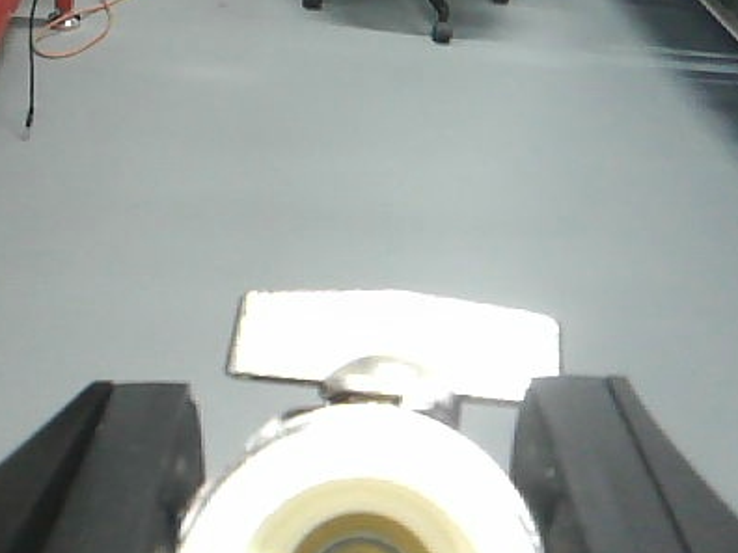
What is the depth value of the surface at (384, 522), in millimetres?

108 mm.

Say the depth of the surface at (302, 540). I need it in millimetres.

105 mm.

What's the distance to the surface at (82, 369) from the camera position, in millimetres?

1425 mm.

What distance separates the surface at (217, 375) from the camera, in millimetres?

1465 mm.

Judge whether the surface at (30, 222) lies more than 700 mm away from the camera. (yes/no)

Yes.

